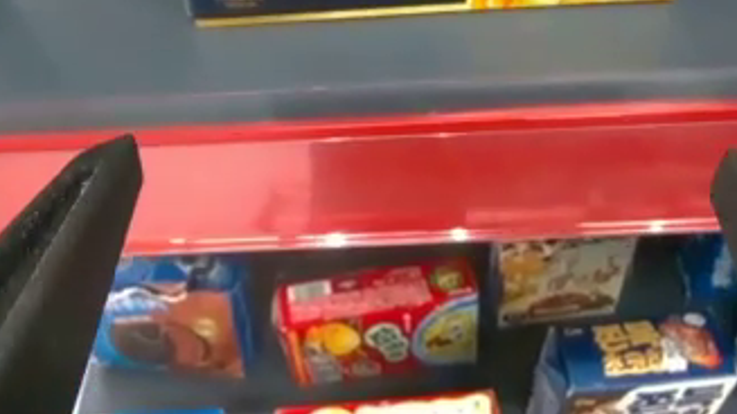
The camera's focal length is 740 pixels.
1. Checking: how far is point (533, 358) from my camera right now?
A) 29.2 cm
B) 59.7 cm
B
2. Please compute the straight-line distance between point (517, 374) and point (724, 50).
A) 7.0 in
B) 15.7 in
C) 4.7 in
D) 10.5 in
B
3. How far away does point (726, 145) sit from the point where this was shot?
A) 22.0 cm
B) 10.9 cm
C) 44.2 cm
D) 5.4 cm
A
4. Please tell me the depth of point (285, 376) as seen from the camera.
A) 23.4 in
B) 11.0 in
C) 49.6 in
A
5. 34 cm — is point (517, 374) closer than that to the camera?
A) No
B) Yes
A
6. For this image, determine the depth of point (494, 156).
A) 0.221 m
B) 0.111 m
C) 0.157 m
A
